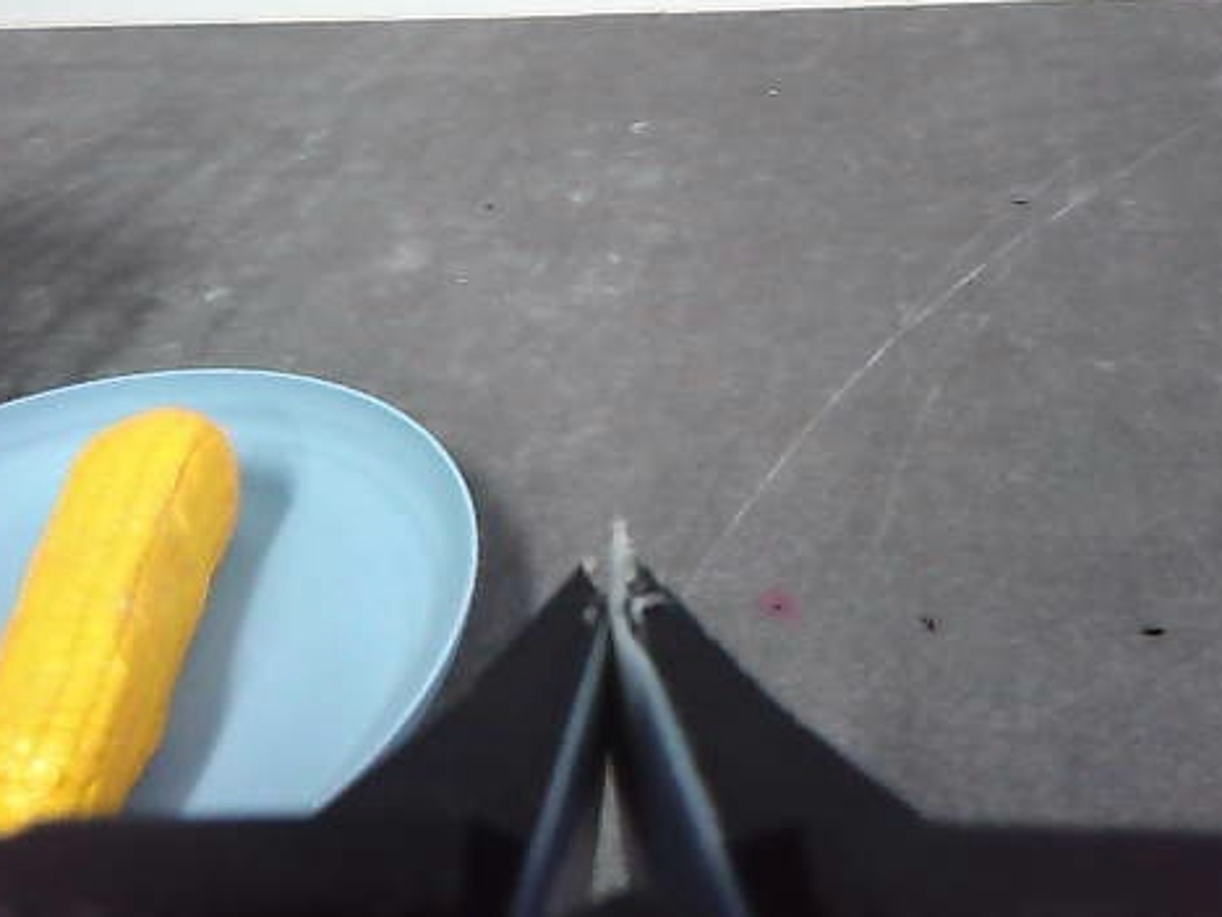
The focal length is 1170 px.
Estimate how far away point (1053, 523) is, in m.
0.318
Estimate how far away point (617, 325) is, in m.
0.423
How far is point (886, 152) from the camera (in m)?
0.536
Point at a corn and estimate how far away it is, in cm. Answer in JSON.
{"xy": [110, 612], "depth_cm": 25.8}
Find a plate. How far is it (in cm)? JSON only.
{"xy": [345, 607], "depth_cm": 30.4}
